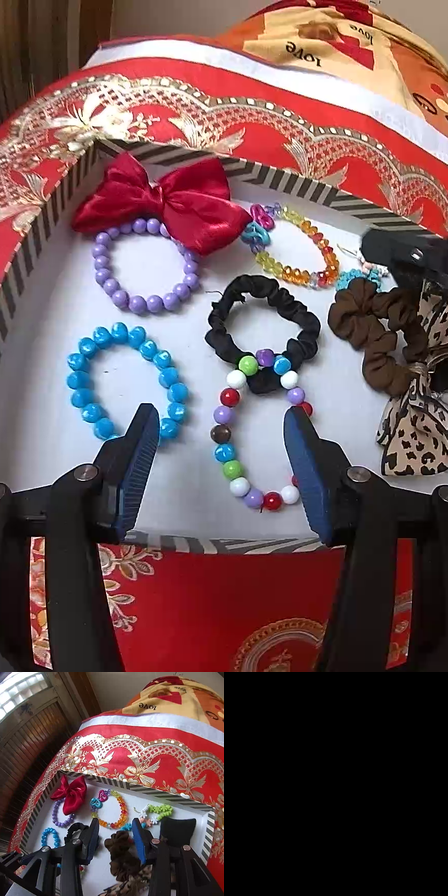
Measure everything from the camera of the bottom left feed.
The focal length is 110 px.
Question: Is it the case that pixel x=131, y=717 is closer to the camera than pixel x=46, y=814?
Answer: no

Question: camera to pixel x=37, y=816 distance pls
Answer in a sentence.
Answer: I'd estimate 19.8 cm.

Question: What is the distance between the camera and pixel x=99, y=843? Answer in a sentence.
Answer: Its depth is about 15.3 cm.

